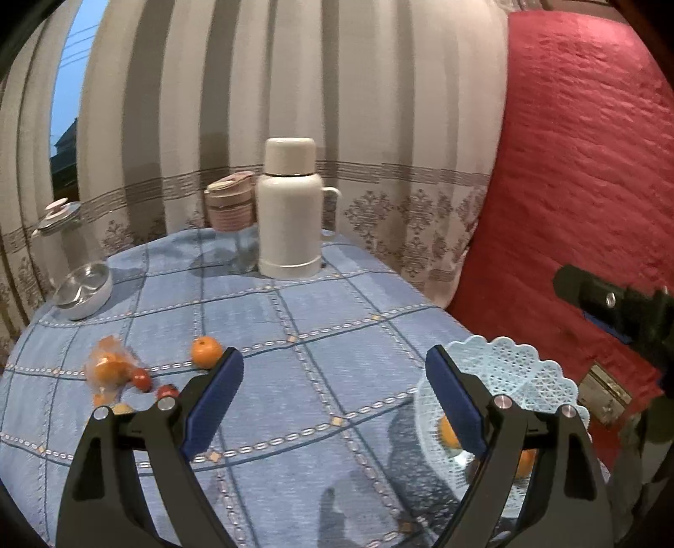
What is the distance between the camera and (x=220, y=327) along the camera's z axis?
0.335m

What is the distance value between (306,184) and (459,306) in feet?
3.280

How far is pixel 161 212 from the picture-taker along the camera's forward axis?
0.523 m

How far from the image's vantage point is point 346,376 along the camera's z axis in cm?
28.6

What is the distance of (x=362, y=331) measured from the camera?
13.97 inches

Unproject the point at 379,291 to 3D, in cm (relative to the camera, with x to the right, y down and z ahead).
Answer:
(7.9, 2.3, 44.1)

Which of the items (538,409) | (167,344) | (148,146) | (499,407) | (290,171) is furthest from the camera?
(148,146)

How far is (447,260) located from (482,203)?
328 millimetres

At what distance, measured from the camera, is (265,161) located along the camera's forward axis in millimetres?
396

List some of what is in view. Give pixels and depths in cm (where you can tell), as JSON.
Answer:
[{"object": "loose orange", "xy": [205, 352], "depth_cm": 26.6}, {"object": "white thermos", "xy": [289, 213], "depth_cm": 41.3}, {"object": "pink lidded cup", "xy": [230, 207], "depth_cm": 39.6}, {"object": "glass jar", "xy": [55, 236]}, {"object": "metal bowl", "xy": [83, 290]}]

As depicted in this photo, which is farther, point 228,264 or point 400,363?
point 228,264

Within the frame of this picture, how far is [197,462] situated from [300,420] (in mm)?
115

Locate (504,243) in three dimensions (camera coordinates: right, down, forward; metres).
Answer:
(0.714, -0.145, 0.904)

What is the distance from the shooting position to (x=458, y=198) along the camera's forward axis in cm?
86.5

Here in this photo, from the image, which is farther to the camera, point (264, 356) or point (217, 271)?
point (217, 271)

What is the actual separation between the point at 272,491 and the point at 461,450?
0.182m

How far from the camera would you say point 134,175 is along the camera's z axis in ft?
1.456

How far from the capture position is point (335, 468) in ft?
0.615
